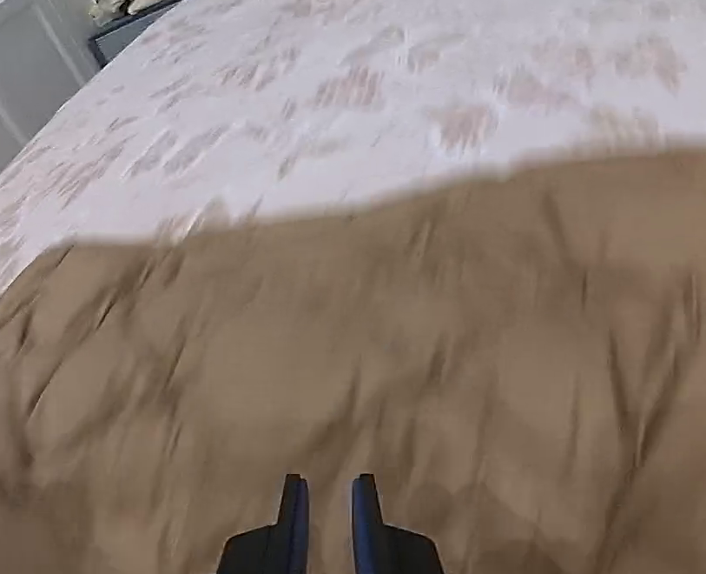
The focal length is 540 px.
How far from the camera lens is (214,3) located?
1076 mm

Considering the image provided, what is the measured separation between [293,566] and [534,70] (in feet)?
1.470

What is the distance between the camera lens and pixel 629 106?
0.348m

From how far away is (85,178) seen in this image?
542 mm

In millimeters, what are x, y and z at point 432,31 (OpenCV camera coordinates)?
(90, -283, 542)

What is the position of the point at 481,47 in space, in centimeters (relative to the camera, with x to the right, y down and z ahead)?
(12.7, -23.8, 48.2)

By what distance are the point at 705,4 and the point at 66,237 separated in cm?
75.3

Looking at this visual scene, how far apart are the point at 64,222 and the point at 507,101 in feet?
1.401

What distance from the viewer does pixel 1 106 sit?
1.295 metres

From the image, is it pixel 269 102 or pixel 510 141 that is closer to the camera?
pixel 510 141

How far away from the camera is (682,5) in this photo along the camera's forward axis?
1.561 feet

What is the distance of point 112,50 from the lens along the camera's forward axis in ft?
5.468

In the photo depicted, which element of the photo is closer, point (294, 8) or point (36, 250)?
point (36, 250)

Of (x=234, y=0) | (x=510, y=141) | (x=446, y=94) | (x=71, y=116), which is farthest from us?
(x=234, y=0)

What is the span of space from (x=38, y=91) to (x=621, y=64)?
168.3 centimetres

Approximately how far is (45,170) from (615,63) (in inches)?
26.22

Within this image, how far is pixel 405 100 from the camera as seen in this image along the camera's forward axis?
438mm

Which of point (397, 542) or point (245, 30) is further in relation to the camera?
point (245, 30)

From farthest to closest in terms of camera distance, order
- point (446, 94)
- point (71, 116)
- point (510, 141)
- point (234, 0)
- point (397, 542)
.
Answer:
point (234, 0) → point (71, 116) → point (446, 94) → point (510, 141) → point (397, 542)

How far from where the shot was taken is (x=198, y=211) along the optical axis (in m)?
0.409

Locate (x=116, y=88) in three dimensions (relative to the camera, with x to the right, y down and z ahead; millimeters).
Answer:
(-384, -340, 787)

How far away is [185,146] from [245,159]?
0.342 feet

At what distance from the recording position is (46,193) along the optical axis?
1.831 ft
